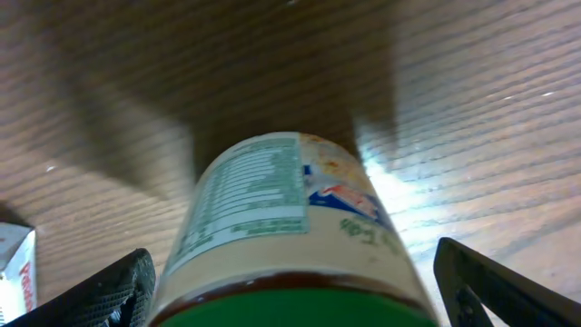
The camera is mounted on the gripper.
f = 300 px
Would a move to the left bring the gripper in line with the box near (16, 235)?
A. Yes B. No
A
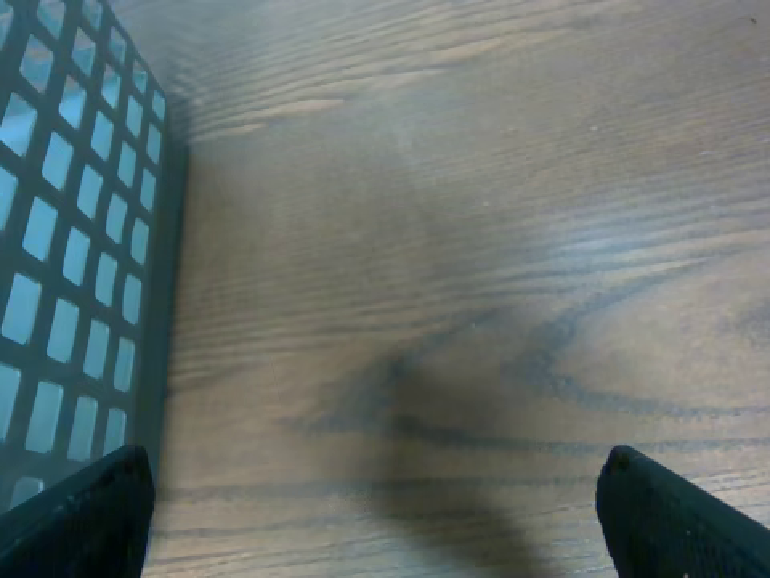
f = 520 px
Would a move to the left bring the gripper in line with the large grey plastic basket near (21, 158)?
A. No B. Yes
B
